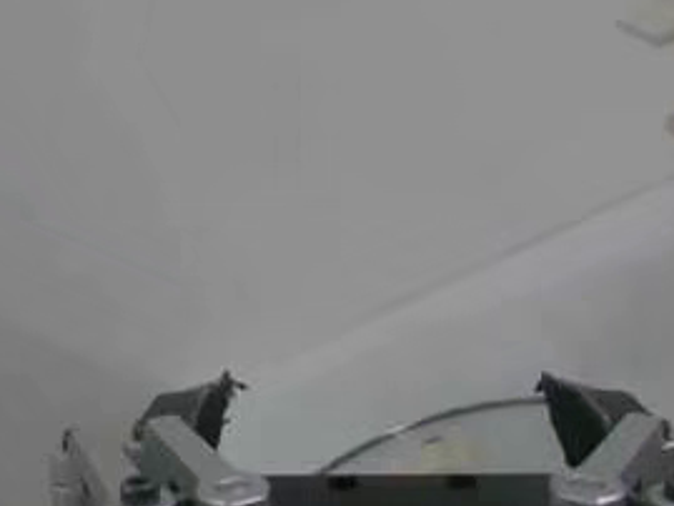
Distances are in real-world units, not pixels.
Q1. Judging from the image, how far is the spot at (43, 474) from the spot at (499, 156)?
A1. 48.9 centimeters

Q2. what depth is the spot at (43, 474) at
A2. 75.1 centimeters

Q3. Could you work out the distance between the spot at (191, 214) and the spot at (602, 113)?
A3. 34.0 centimeters

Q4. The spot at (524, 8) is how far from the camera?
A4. 61.9 centimeters

